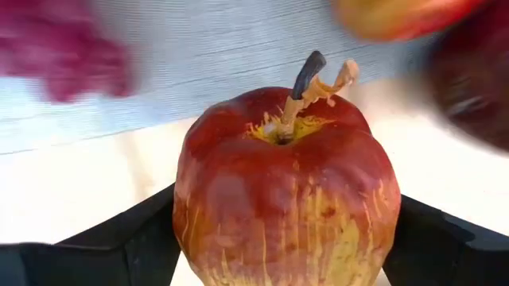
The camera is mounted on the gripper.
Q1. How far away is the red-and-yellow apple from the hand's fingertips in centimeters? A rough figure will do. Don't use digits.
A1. Five centimetres

